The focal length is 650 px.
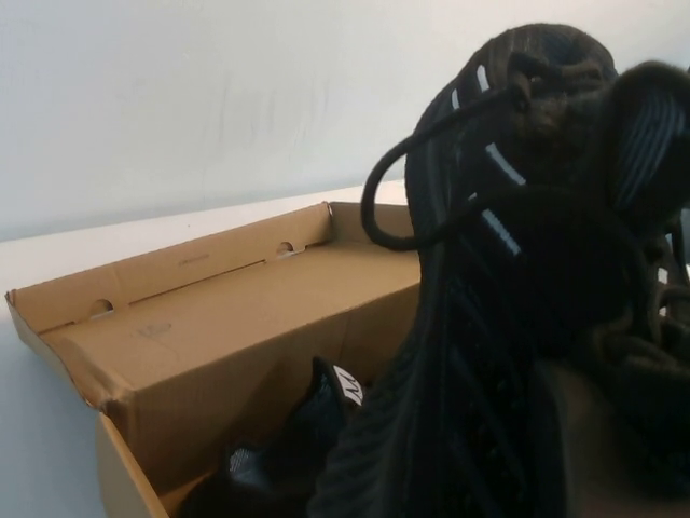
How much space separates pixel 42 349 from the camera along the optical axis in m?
0.460

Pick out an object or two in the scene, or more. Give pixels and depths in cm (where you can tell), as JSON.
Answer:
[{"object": "box", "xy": [217, 325], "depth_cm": 48.4}, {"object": "held shoe", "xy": [518, 271]}]

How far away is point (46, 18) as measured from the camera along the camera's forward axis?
21.60 inches

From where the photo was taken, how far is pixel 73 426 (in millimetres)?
514

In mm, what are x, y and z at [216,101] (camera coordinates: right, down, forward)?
(-129, -177, 677)

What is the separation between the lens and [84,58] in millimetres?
586

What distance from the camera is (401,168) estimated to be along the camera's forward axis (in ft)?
2.900

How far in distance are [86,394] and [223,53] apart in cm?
38.6

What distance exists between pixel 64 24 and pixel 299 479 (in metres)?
0.424

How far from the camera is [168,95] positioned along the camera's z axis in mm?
648

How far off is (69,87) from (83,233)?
0.512 ft

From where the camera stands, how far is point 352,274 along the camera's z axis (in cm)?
56.7

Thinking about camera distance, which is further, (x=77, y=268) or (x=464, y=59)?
(x=464, y=59)

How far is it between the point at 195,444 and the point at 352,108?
451 mm

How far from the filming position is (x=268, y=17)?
64.5 cm

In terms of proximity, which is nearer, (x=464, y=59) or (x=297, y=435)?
(x=297, y=435)

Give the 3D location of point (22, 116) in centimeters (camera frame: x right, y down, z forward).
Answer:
(-28.7, -14.2, 59.4)

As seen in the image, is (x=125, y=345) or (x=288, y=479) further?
(x=125, y=345)
